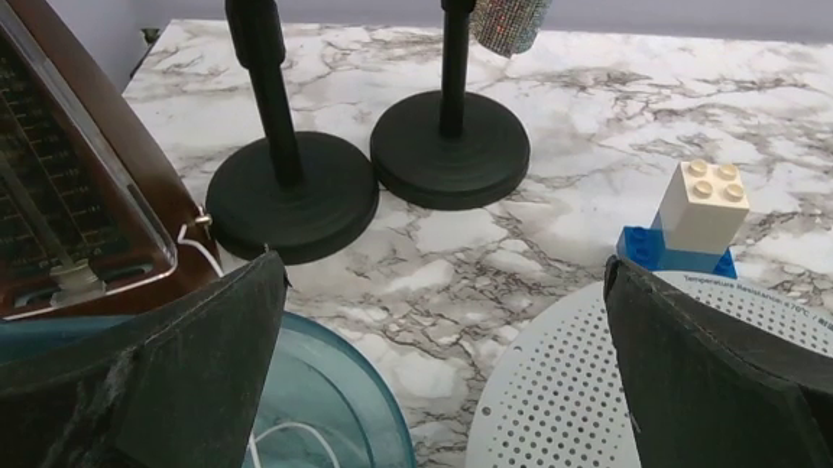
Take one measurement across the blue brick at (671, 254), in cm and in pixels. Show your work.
Physical size ≈ 7.0 cm
Edges: (619, 239), (737, 274)
Size in the image = √((737 - 619)² + (274 - 239)²) = 123 px
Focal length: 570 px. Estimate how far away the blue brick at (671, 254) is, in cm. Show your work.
Distance = focal length · physical size / size in the image = 570 · 7.0 / 123 = 32.4 cm
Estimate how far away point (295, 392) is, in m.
0.219
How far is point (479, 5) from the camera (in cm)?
30.7
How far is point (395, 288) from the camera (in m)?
0.333
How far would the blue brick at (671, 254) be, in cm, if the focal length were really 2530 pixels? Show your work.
Distance = focal length · physical size / size in the image = 2530 · 7.0 / 123 = 144.0 cm
